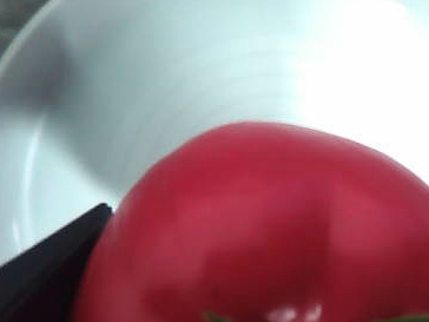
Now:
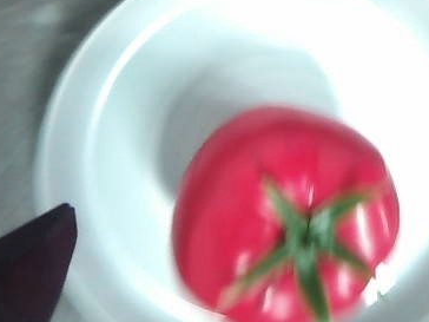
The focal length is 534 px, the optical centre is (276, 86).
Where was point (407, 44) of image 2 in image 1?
out of view
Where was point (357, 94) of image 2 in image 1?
[370, 109]
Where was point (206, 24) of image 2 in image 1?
[182, 18]
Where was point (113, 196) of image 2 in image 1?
hidden
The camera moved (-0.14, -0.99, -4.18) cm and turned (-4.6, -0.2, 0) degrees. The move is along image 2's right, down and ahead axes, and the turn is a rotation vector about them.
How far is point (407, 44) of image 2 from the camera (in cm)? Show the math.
Same point in image 1: out of view, so can't triangulate
Estimated depth ~ 21.0 cm
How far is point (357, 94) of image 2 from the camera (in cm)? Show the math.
Same point in image 1: (370, 109)
Lens distortion: small
Corrected for the turn = (370, 109) rotated by (4.6, 0.2, 0) degrees = (372, 66)
Shift in y = 66 - 94 = -28 px
Pixels from centre = 66 - 86 = -20 px
Depth = (focal length * move down - pixels from centre * move ahead) / shift = (534 * (-0.99) - (-20) * (-4.18)) / (-28) = (-528.66 - 83.6) / (-28) = -612.26 / (-28) = 21.9 cm
